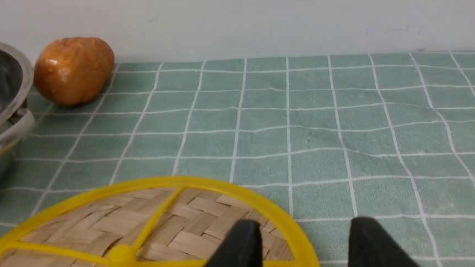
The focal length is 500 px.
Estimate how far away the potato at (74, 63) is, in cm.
49.3
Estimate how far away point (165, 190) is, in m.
0.36
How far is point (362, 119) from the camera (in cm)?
46.6
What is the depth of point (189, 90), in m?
0.52
